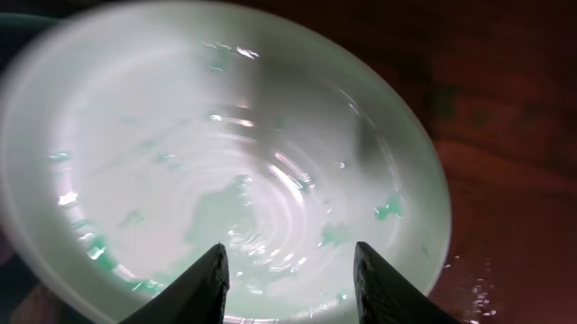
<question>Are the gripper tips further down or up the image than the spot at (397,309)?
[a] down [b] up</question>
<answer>b</answer>
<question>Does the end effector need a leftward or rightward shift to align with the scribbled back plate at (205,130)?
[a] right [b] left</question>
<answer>b</answer>
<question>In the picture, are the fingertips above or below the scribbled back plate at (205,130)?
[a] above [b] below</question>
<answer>b</answer>
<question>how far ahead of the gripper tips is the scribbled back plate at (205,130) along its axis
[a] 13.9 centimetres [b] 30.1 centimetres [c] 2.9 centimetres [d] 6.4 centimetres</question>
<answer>d</answer>
